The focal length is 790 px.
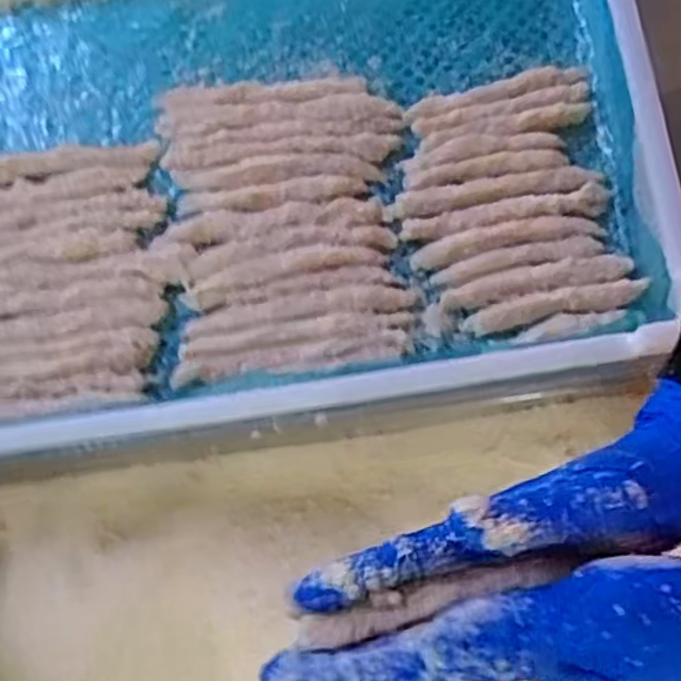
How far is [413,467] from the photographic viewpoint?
0.56m

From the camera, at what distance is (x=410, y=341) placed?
0.53 m

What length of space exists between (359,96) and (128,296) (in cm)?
21.6

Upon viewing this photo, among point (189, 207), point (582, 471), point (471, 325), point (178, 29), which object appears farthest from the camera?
point (178, 29)

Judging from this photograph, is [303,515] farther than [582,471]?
Yes

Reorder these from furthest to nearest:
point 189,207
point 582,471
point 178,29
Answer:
point 178,29 > point 189,207 > point 582,471

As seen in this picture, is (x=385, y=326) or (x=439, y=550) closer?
(x=439, y=550)

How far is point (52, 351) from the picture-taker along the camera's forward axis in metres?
0.56

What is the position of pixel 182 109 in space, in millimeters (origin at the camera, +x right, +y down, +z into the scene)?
(-112, -166, 600)

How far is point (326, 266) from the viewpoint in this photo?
544 millimetres

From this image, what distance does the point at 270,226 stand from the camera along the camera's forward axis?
559 millimetres

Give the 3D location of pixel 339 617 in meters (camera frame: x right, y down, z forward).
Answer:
(0.000, 0.113, 0.315)

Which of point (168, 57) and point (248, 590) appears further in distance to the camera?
point (168, 57)

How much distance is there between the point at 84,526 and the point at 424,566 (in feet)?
1.12

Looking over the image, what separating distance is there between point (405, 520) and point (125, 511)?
199 mm

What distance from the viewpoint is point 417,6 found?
24.14 inches

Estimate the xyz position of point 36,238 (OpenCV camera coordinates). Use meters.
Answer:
(-0.211, -0.070, 0.586)

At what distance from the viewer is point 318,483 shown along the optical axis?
0.56 metres

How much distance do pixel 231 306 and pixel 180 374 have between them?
58mm

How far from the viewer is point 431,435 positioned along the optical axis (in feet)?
1.81

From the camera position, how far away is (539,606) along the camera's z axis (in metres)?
0.26

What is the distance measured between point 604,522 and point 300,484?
311mm

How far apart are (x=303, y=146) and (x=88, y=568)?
0.33 metres
